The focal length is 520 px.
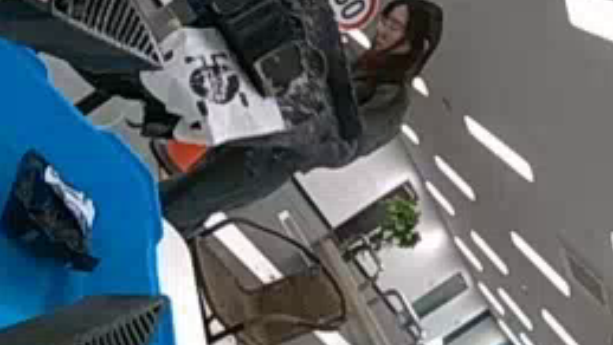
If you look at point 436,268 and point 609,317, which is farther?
point 436,268

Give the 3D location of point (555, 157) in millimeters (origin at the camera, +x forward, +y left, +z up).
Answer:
(4359, -2175, 135)

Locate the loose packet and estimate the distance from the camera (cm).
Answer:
(46, 213), 43.9 cm

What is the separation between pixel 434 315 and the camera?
26.585 ft

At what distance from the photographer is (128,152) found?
0.572m

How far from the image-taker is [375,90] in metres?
1.657

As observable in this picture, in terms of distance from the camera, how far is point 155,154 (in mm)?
3660

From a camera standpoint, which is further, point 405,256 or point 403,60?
point 405,256

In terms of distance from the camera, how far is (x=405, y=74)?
172.4 centimetres

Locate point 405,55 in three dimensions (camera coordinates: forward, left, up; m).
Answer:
(1.739, -0.342, 0.399)

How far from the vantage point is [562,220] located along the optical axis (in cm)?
494.7

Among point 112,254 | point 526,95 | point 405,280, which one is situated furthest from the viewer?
point 405,280

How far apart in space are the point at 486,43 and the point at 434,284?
4900 mm

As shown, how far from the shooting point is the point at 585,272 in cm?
508.2

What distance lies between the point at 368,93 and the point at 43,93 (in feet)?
4.078

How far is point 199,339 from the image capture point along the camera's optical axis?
643 mm

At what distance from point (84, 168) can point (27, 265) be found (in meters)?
0.145

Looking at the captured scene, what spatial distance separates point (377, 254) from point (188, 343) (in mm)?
7984
